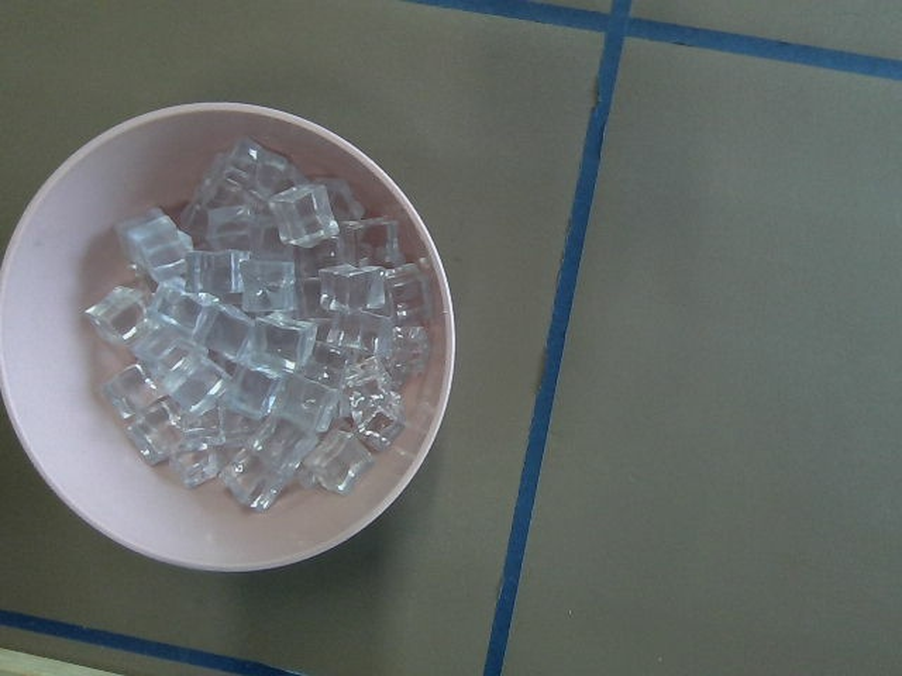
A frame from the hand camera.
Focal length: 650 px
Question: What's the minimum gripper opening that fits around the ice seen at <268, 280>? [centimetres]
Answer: Looks like 2.3 centimetres.

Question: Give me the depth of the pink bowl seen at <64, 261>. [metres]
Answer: The pink bowl seen at <64, 261> sits about 0.305 metres away.

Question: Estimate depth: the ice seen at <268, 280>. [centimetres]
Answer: It's about 31.2 centimetres away.

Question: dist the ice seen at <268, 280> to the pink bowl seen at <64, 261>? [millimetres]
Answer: roughly 95 millimetres

